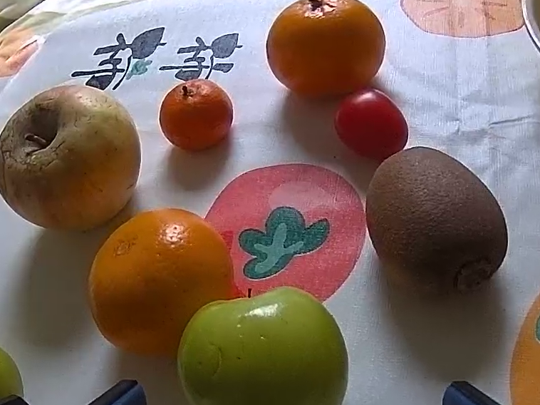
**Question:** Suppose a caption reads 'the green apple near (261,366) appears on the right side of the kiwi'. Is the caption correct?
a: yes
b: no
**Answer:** b: no

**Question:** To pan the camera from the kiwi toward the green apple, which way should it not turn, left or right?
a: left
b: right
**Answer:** b: right

